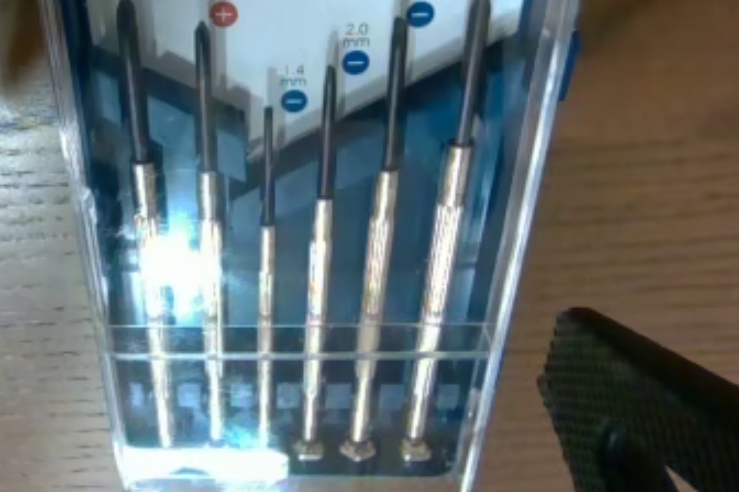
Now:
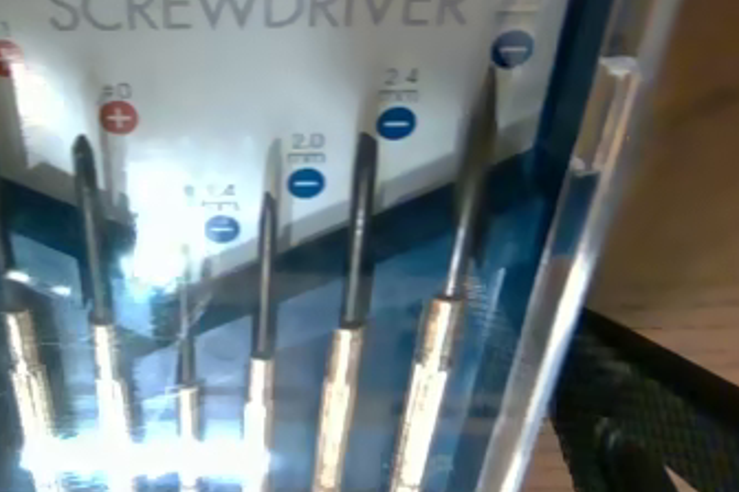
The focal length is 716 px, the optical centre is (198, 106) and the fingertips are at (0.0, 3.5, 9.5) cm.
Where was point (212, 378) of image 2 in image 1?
[286, 219]
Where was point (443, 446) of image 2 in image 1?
[460, 277]
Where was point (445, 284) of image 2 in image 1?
[457, 134]
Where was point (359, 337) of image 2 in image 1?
[395, 180]
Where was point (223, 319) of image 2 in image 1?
[294, 166]
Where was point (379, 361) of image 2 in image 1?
[410, 205]
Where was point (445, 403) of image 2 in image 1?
[460, 237]
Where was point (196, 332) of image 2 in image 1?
[276, 176]
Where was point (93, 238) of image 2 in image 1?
[205, 106]
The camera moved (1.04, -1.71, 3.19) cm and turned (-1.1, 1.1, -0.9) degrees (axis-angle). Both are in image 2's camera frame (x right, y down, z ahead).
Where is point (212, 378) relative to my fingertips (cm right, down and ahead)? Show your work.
Match in image 1: (286, 219)
Lens distortion: small
Without the rotation = (286, 219) rotated by (1.1, -1.1, 0.9) degrees = (270, 206)
Shift in y = 206 - 378 = -172 px
Pixels from centre = 206 - 106 = 100 px
Depth = (focal length · move down - pixels from centre · move ahead) / shift = (716 · (-1.71) - 100 · 3.19) / (-172) = (-1224.36 - 319) / (-172) = -1543.36 / (-172) = 9.0 cm
Right of the camera = (x - centre x) · depth / focal length = (212 - 198) · 9.0 / 716 = 0.2 cm
Down from the camera = (y - centre y) · depth / focal length = (378 - 106) · 9.0 / 716 = 3.4 cm
From the fingertips = (right, down, depth) - fingertips = (0.2, 3.4, 9.0) - (0.0, 3.5, 9.5) = (0.2, -0.1, -0.5) cm
Between the fingers? yes
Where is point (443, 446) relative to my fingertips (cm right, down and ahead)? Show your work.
Match in image 1: (460, 277)
Lens distortion: small
Without the rotation = (460, 277) rotated by (1.1, -1.1, 0.9) degrees = (441, 265)
Shift in y = 265 - 446 = -181 px
Pixels from centre = 265 - 106 = 159 px
Depth = (focal length · move down - pixels from centre · move ahead) / shift = (716 · (-1.71) - 159 · 3.19) / (-181) = (-1224.36 - 507.21) / (-181) = -1731.57 / (-181) = 9.6 cm
Right of the camera = (x - centre x) · depth / focal length = (443 - 198) · 9.6 / 716 = 3.3 cm
Down from the camera = (y - centre y) · depth / focal length = (446 - 106) · 9.6 / 716 = 4.6 cm
From the fingertips = (right, down, depth) - fingertips = (3.3, 4.6, 9.6) - (0.0, 3.5, 9.5) = (3.3, 1.1, 0.1) cm
Between the fingers? maybe
